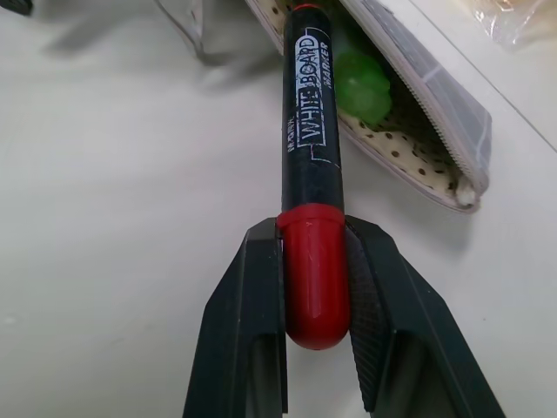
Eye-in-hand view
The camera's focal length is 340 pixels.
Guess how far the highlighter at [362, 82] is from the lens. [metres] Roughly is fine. Roughly 0.14 m from the viewpoint.
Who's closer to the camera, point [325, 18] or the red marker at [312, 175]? Going with the red marker at [312, 175].
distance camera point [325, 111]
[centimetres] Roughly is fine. Around 11 cm.
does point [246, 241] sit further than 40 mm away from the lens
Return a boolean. True
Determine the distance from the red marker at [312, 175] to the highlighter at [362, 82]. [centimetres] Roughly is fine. About 7 cm, straight-line.
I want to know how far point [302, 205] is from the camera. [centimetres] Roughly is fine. About 9 cm.
